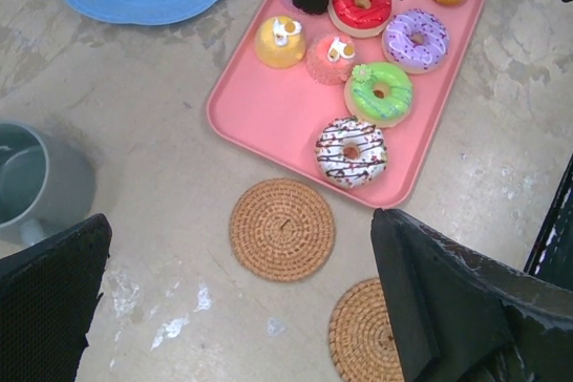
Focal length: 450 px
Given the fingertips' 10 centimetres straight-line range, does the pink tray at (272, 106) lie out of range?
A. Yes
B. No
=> A.
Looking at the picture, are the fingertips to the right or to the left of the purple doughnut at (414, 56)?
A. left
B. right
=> A.
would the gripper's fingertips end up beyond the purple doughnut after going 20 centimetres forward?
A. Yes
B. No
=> B.
